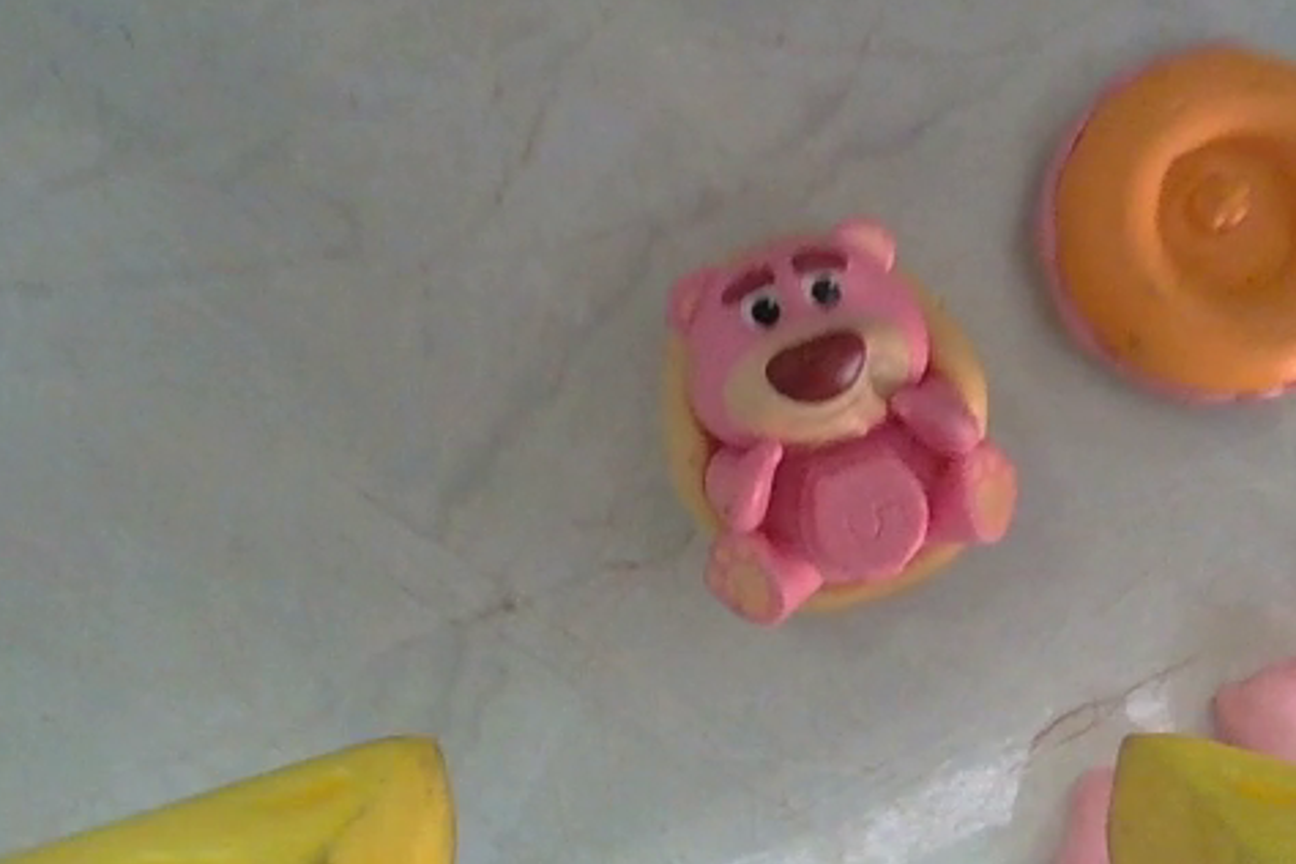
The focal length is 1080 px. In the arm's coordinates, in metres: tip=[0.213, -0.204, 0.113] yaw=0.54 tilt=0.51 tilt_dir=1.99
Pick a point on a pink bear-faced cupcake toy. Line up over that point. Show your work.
Pink bear-faced cupcake toy: pixel (829, 425)
Spot straight below the gripper: (740, 617)
Error right in the picture ≈ 0.012 m
Error up in the picture ≈ 0.032 m
Picture right, in the arm's axes = (cos(yaw), sin(yaw)) = (cos(0.54), sin(0.54)) = (0.858, 0.514)
Picture up, in the arm's axes = (-sin(yaw), cos(yaw)) = (-0.514, 0.858)
Move = error right * picture right + error up * picture up = 0.012 * (0.858, 0.514) + 0.032 * (-0.514, 0.858) = (-0.006, 0.034) m
Goal = tip + move = (0.213, -0.204) + (-0.006, 0.034) = (0.207, -0.170) m
Distance to move = sqrt((-0.006)^2 + 0.034^2) = 0.035 m
Lined up before moving (within 0.02 m)? 0.035 >= 0.02, so no
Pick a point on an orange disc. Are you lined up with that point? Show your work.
Orange disc: pixel (1223, 217)
Spot straight below the gripper: (740, 617)
Error right in the picture ≈ 0.078 m
Error up in the picture ≈ 0.066 m
Picture right, in the arm's axes = (cos(yaw), sin(yaw)) = (cos(0.54), sin(0.54)) = (0.858, 0.514)
Picture up, in the arm's axes = (-sin(yaw), cos(yaw)) = (-0.514, 0.858)
Move = error right * picture right + error up * picture up = 0.078 * (0.858, 0.514) + 0.066 * (-0.514, 0.858) = (0.033, 0.097) m
Goal = tip + move = (0.213, -0.204) + (0.033, 0.097) = (0.246, -0.107) m
Distance to move = sqrt(0.033^2 + 0.097^2) = 0.102 m
Lined up (within 0.02 m)? 0.102 >= 0.02, so no
